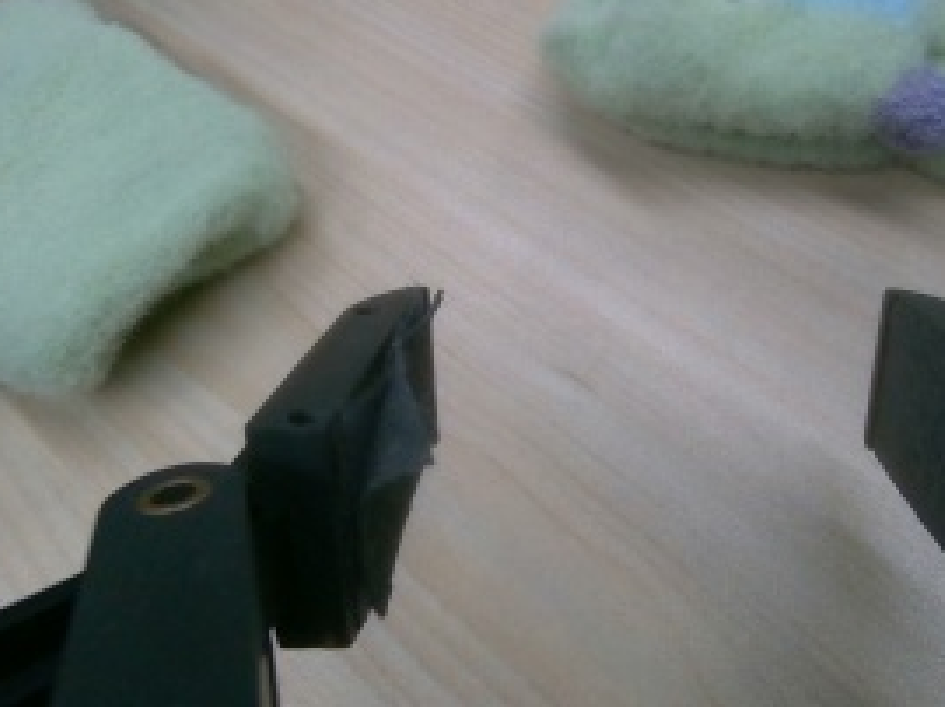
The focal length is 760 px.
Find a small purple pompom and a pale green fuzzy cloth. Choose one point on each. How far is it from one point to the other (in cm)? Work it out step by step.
Small purple pompom: pixel (915, 117), depth ≈ 13.1 cm
Pale green fuzzy cloth: pixel (792, 29), depth ≈ 14.2 cm
Gap in the image plane ≈ 2.6 cm
Depth gap = 14.2 - 13.1 = 1.1 cm
Distance = √(gap in the image plane² + depth gap²) = √(2.6² + 1.1²) = 2.8 cm
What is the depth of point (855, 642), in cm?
11.1
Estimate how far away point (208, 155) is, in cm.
14.9
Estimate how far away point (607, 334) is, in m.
0.141
